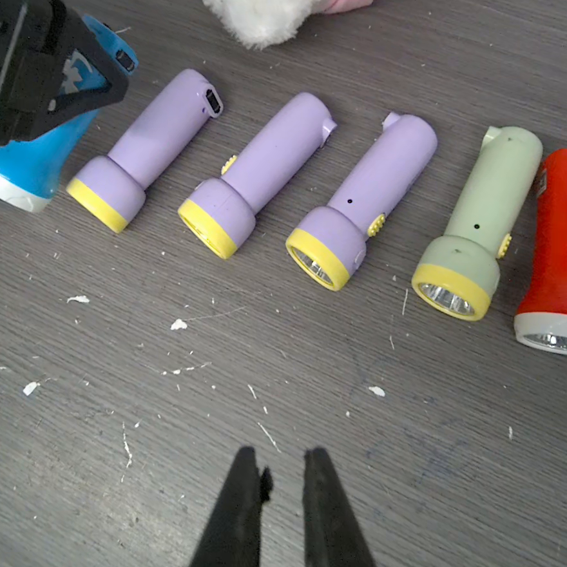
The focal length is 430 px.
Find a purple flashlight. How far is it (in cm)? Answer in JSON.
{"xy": [221, 207], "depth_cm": 27.0}
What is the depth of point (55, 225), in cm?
32.5
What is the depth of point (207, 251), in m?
0.308
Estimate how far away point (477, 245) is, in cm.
25.1
